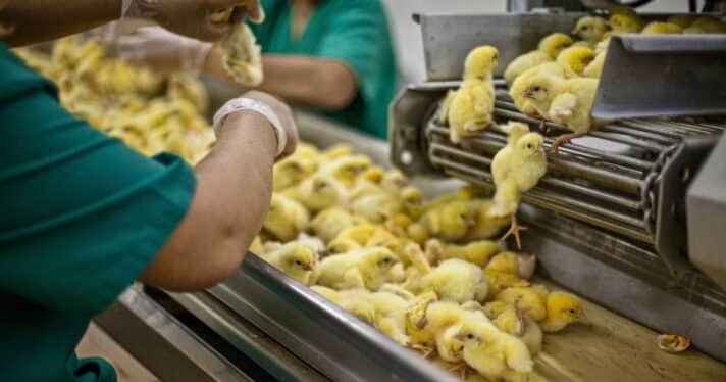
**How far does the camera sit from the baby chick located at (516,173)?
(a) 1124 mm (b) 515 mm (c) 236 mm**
(a)

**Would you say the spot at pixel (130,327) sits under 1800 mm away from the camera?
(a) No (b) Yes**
(b)

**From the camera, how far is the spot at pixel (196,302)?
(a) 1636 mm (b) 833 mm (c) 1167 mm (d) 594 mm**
(c)

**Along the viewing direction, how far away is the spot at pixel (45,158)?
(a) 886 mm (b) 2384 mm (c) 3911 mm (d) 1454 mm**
(a)

